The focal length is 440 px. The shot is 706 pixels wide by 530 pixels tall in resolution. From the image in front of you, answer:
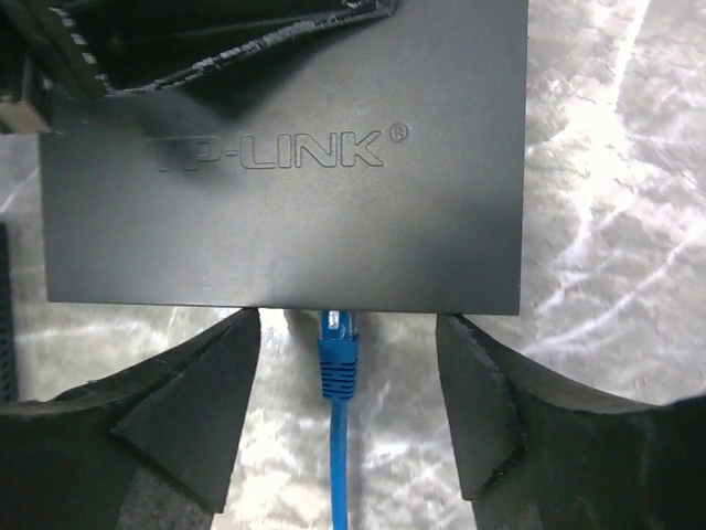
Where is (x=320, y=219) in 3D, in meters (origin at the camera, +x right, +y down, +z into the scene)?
(-0.012, -0.012, 0.125)

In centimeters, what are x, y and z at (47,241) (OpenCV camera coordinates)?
(-9.8, -0.7, 13.4)

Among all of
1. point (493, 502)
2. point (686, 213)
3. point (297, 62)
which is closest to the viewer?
point (493, 502)

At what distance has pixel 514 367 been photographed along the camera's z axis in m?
0.09

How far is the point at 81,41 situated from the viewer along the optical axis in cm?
8.6

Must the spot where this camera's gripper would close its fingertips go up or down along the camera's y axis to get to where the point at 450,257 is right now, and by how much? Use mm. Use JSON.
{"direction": "up", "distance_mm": 20}

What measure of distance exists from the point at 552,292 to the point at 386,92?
0.09m

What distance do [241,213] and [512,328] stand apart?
0.330 ft

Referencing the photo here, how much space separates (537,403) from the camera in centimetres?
6.8

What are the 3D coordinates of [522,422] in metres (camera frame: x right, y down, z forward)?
(0.025, 0.025, 0.068)

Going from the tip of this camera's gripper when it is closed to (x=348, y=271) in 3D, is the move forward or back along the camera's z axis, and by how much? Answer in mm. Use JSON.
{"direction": "back", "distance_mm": 22}

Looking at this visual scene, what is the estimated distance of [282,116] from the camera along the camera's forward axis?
12.1 centimetres

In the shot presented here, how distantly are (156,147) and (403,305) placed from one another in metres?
0.09

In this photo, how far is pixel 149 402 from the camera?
7.4cm

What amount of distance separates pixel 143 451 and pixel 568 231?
0.14 metres

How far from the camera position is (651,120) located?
0.461 ft

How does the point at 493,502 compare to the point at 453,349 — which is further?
the point at 453,349

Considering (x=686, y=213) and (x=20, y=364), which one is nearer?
(x=686, y=213)

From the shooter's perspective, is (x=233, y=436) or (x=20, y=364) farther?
(x=20, y=364)

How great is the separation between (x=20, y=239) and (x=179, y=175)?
0.11 m

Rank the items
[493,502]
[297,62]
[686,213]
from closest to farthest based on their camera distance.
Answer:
[493,502], [297,62], [686,213]

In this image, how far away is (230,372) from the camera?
11.6 centimetres

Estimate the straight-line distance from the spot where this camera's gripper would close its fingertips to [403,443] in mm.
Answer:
57

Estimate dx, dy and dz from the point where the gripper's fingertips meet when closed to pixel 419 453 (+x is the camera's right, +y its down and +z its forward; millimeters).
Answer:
(28, 54, 16)

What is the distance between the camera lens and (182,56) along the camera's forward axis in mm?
106

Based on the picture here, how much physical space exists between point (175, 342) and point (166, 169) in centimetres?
8.0

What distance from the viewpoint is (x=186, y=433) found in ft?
0.29
